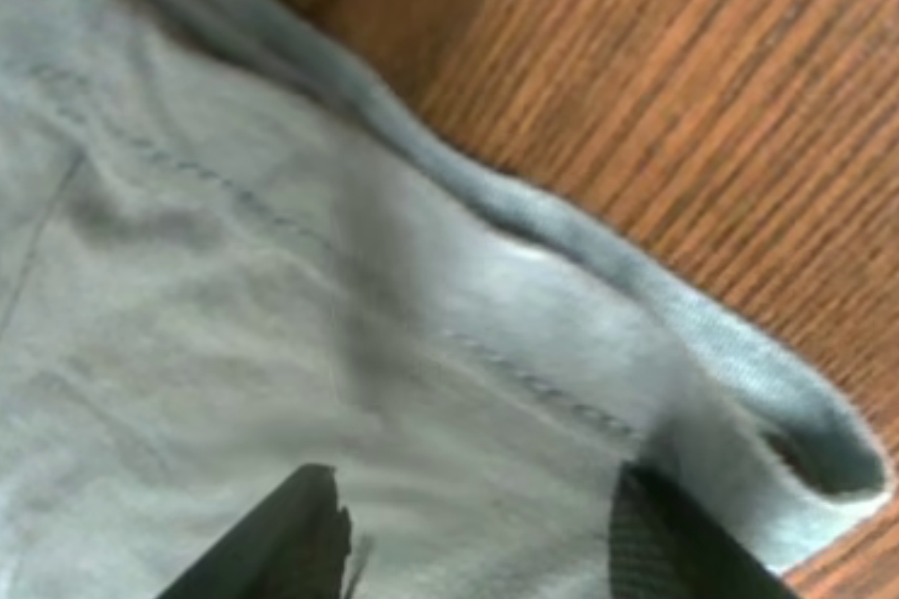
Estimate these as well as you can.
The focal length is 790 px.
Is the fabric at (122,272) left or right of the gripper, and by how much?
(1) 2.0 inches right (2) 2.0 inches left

2

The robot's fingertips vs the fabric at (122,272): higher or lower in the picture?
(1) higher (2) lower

2

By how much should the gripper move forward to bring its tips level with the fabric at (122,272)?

1.0 inches

